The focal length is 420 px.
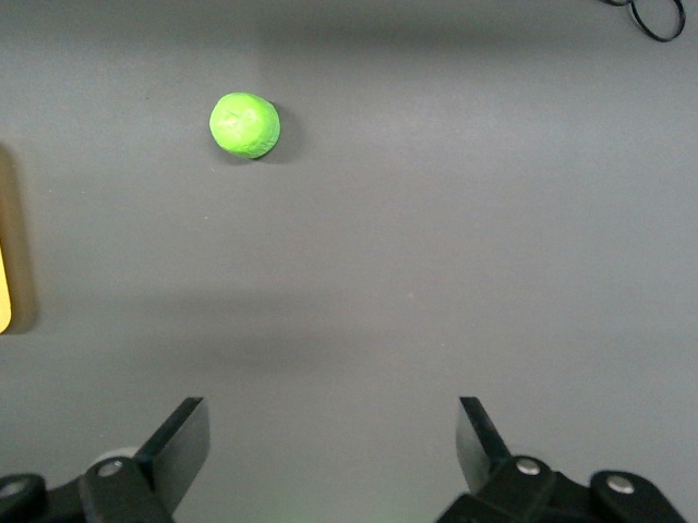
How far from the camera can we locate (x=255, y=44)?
51.1cm

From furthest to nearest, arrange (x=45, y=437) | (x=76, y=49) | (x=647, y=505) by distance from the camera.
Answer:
(x=45, y=437) > (x=76, y=49) > (x=647, y=505)

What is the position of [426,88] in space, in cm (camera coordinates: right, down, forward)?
(9.3, -21.6, 52.1)

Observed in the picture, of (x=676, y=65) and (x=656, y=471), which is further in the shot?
(x=656, y=471)

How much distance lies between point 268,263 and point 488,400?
0.369m

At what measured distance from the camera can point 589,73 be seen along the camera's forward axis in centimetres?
51.7

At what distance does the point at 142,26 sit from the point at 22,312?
1.368 feet

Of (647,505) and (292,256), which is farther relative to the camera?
(292,256)

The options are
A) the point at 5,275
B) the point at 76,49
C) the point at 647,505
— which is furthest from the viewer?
the point at 5,275

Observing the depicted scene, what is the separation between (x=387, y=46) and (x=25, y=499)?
537 millimetres

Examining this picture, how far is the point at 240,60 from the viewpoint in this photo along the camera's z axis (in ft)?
1.689

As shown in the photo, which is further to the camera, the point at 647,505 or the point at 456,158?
the point at 456,158

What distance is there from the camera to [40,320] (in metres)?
0.584

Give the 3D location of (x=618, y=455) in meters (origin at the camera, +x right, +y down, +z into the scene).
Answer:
(0.400, 0.289, 0.626)

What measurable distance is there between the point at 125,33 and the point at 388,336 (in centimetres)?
50.8

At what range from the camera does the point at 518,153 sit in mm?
537

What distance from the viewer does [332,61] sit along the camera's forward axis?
51.5 centimetres

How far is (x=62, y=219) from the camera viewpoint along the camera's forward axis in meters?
0.555

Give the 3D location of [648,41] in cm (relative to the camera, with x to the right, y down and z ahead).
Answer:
(36.1, -27.0, 51.0)

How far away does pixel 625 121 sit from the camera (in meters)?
0.528

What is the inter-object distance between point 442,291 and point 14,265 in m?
0.582

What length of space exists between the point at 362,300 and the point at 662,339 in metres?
0.426

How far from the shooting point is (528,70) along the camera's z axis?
0.516m
